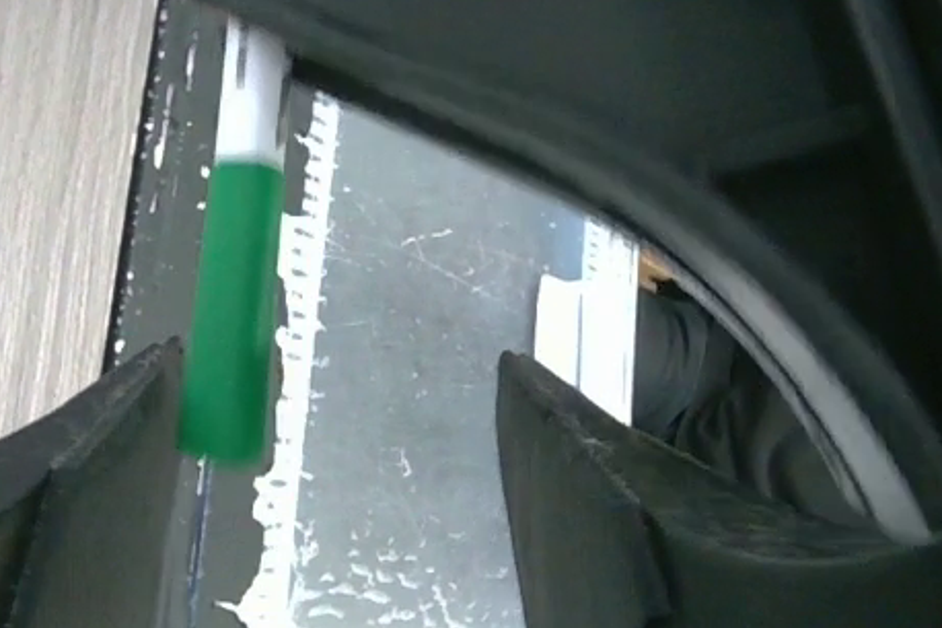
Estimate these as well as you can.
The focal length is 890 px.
L/R of the marker at <227, 367> w.r.t. gripper:
Left
the marker at <227, 367> observed depth:
12 centimeters
